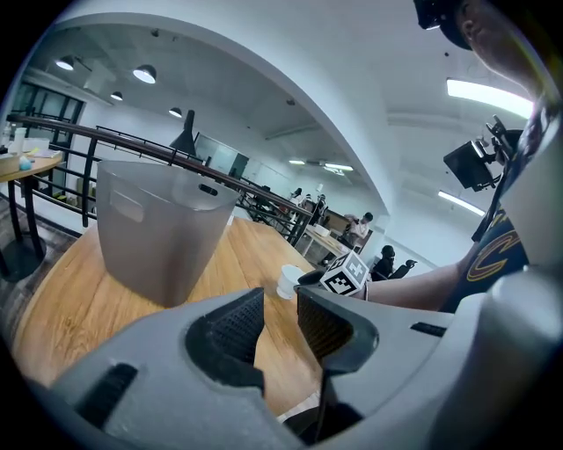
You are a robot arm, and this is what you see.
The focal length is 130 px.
[request] Any idea how far the spot at x=221, y=292 is from the grey basket at pixel x=157, y=223, in meters? Digits only.
[reply] 0.254
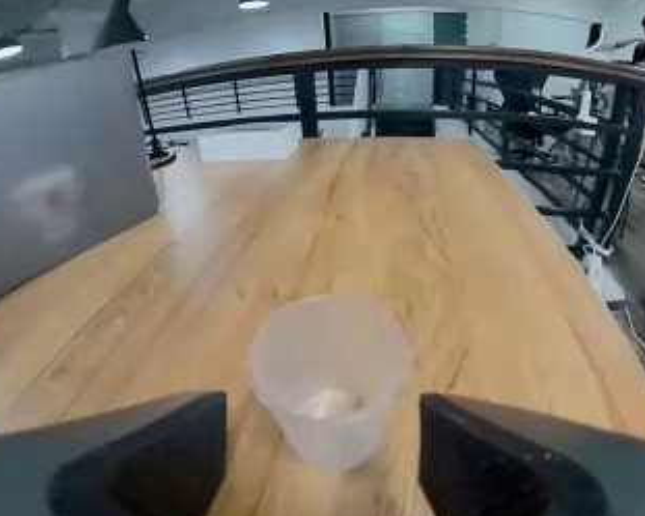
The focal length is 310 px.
[request] Any idea how far the spot at x=233, y=32 is from the spot at x=169, y=81, in meters? Digits only.
[reply] 5.668
